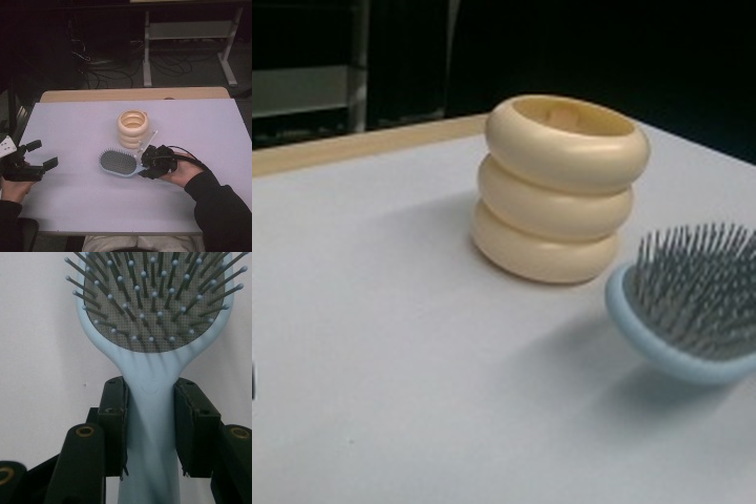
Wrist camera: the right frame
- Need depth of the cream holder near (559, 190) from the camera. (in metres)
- 0.311 m
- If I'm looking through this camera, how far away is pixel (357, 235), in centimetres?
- 35.6 cm
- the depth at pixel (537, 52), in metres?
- 1.537 m
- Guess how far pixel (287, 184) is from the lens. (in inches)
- 15.6 in
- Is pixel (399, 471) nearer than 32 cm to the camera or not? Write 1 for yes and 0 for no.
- 1
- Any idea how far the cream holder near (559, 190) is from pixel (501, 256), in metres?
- 0.059 m
